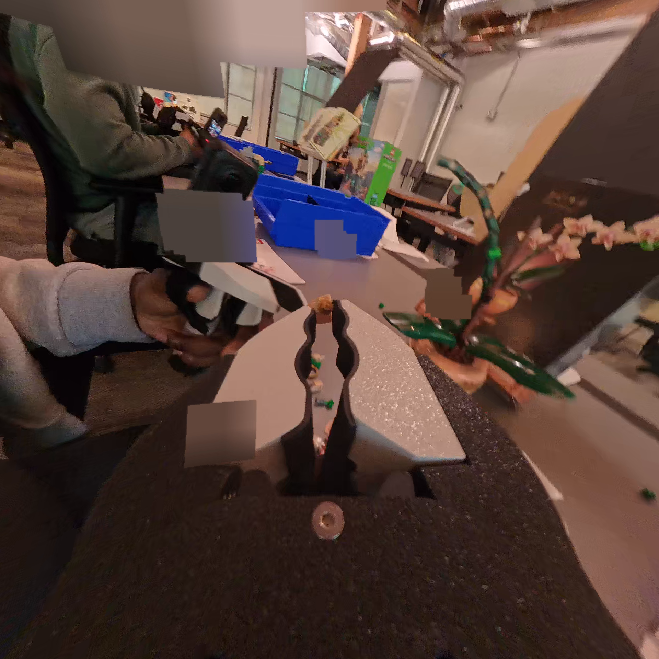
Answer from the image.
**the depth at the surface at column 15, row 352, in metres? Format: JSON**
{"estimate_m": 0.223}

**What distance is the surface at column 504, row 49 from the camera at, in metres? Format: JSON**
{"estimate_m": 4.209}

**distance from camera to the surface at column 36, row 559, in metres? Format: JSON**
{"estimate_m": 0.193}

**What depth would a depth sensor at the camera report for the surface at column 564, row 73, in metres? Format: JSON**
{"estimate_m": 3.772}

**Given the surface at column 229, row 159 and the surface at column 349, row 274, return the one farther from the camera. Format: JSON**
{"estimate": "surface at column 349, row 274"}

